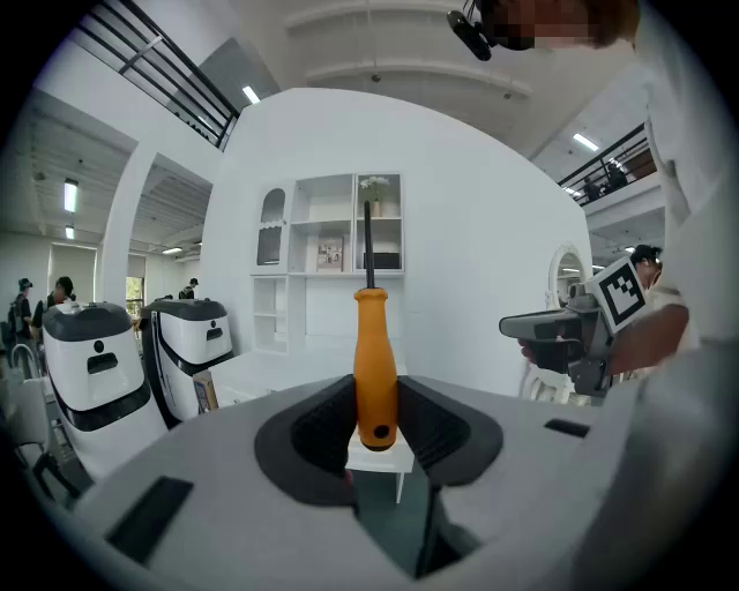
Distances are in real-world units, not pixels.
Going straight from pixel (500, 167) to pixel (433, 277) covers 116 centimeters.
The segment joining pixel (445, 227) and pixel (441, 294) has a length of 47 centimeters.
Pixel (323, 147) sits 119 centimeters from the camera.
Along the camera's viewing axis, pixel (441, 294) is 113 centimeters out.
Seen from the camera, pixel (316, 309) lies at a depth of 120 centimeters.
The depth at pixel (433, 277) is 113 centimeters.
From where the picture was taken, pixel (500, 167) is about 108 centimeters away.
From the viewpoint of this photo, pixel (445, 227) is 112 centimeters away.
